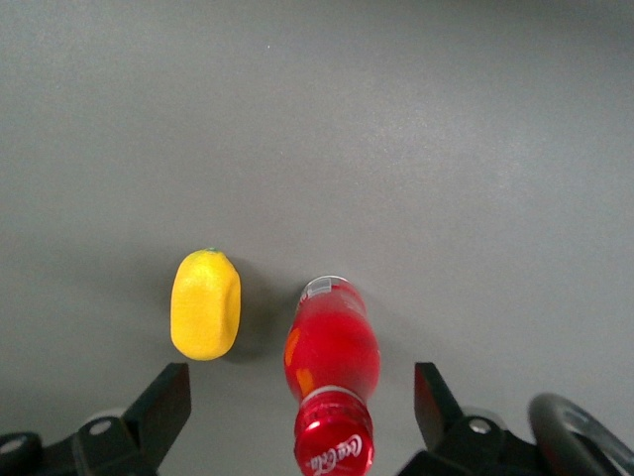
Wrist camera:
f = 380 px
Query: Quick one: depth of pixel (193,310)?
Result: 250 millimeters
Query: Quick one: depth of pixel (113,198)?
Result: 292 millimeters
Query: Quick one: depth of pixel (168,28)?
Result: 281 millimeters
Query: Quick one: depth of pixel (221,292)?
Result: 253 millimeters
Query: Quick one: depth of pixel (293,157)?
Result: 290 millimeters
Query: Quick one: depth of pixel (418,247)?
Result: 297 millimeters
